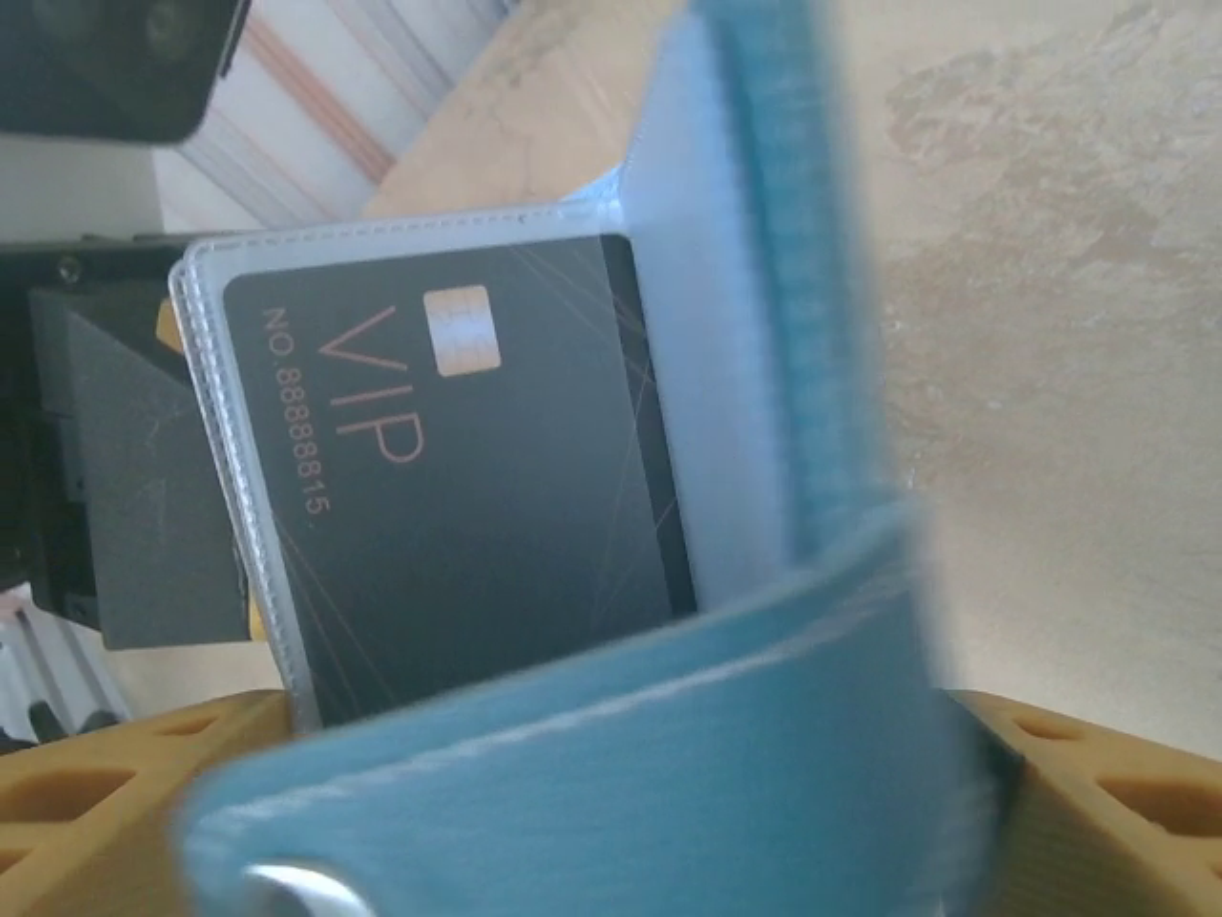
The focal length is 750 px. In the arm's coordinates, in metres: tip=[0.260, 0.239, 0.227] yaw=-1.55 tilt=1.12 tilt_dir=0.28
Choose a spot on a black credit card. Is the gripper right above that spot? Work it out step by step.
Black credit card: pixel (480, 497)
Spot straight below the gripper: (914, 872)
Offset right in the image: about -0.008 m
Offset up in the image: about 0.024 m
Image right, in the arm's axes = (cos(yaw), sin(yaw)) = (cos(-1.55), sin(-1.55)) = (0.021, -1.000)
Image up, in the arm's axes = (-sin(yaw), cos(yaw)) = (1.000, 0.021)
Move = offset right * image right + offset up * image up = -0.008 * (0.021, -1.000) + 0.024 * (1.000, 0.021) = (0.024, 0.009) m
Goal = tip + move = (0.260, 0.239) + (0.024, 0.009) = (0.284, 0.248) m
Distance to move = sqrt(0.024^2 + 0.009^2) = 0.026 m
Lined up (within 0.02 m)? 0.026 >= 0.02, so no
